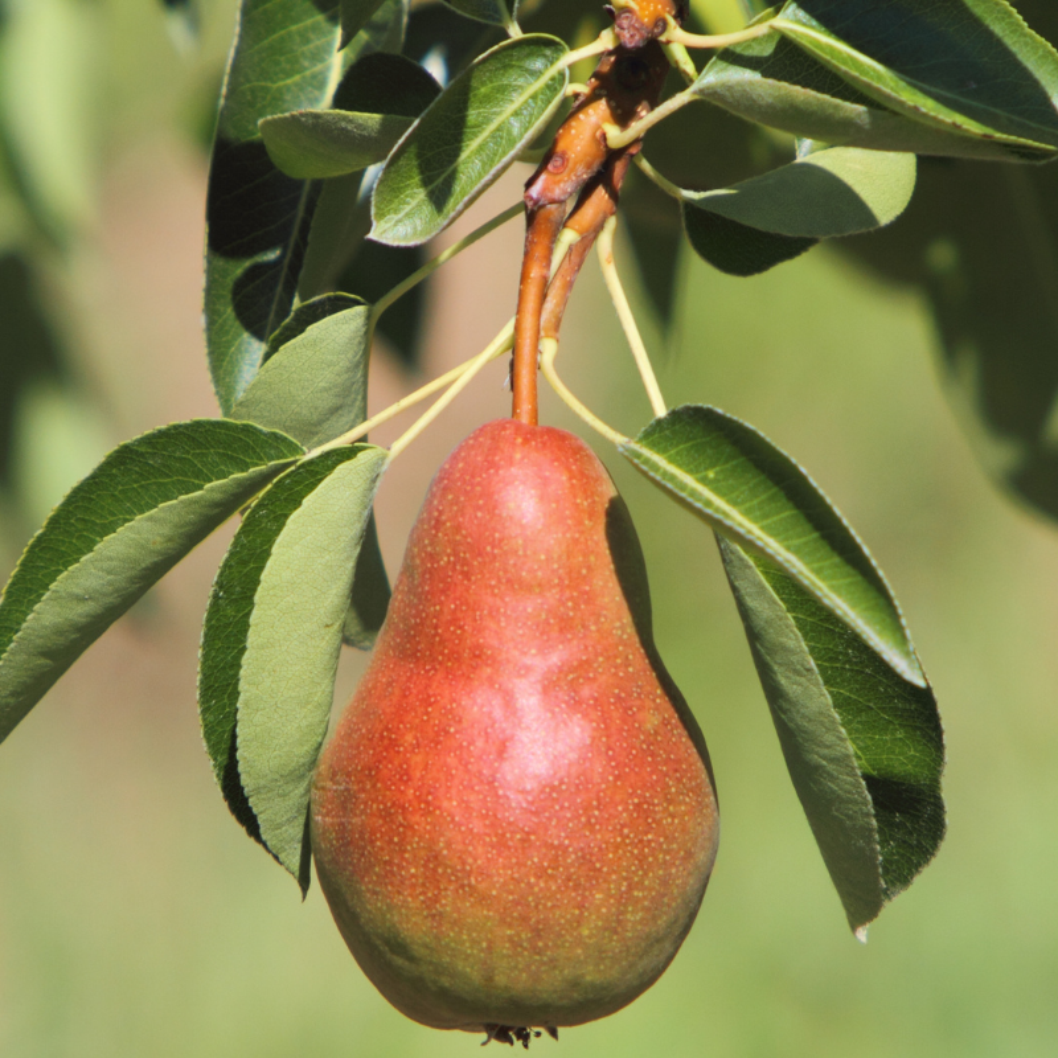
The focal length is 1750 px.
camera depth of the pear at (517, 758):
11 inches.
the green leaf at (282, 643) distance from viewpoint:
11 inches.
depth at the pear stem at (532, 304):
11 inches.
